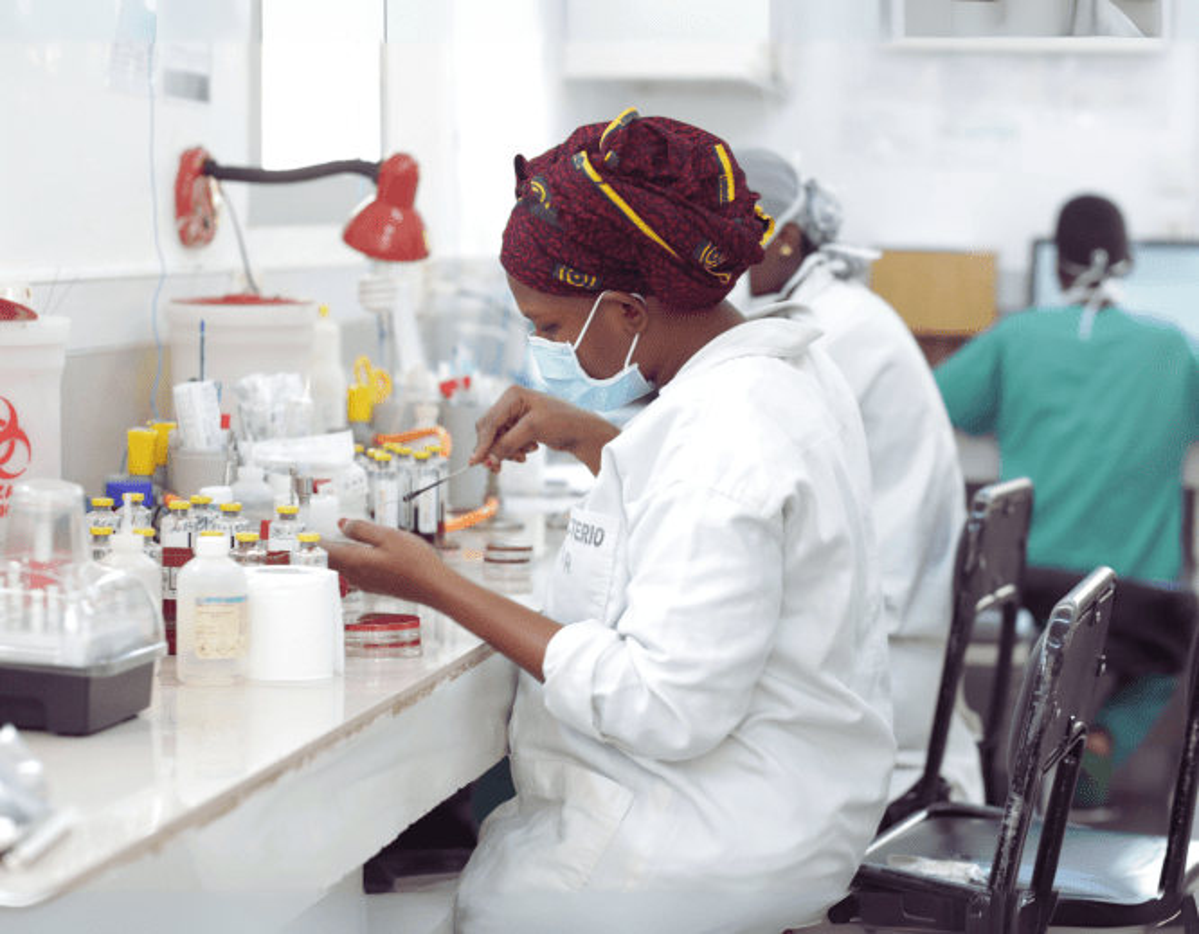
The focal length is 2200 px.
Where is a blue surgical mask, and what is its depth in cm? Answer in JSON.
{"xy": [578, 378], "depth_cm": 238.4}
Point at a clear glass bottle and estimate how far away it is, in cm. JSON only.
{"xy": [213, 616], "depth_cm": 219.3}
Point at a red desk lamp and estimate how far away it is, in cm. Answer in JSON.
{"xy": [362, 229], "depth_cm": 302.2}
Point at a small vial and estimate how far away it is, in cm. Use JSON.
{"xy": [441, 488], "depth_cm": 289.3}
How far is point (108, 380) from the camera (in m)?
2.793
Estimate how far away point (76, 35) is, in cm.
272.9
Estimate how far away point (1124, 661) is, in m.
3.948
